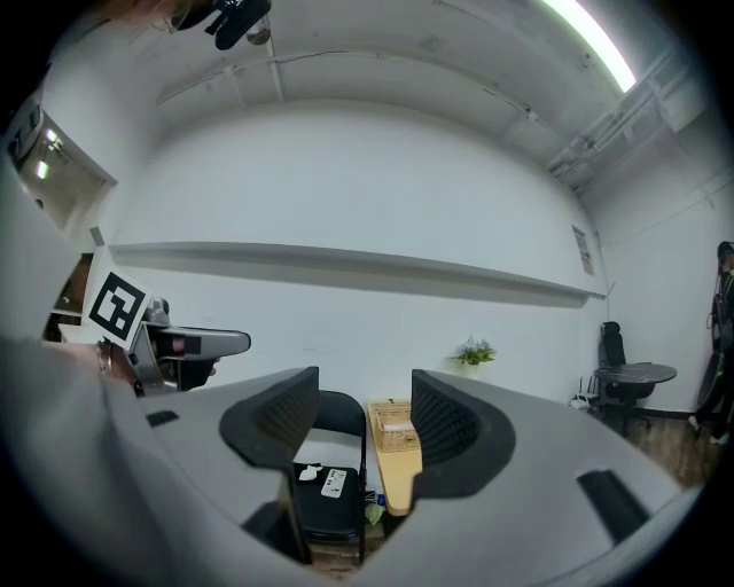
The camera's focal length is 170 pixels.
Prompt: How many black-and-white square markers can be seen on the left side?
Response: There is one black-and-white square marker.

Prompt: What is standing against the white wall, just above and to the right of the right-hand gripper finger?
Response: It is a green leafy plant in a pale pot.

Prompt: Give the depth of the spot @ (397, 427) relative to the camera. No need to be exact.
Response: Close to 49 cm.

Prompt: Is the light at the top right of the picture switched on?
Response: Yes, the light at the top right is on.

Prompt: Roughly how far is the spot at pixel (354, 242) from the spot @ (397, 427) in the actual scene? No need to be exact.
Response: It comes to 79 cm.

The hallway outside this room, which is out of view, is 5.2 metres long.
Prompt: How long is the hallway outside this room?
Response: The hallway outside this room is 5.2 metres long.

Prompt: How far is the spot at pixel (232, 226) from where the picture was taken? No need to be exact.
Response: About 78 cm.

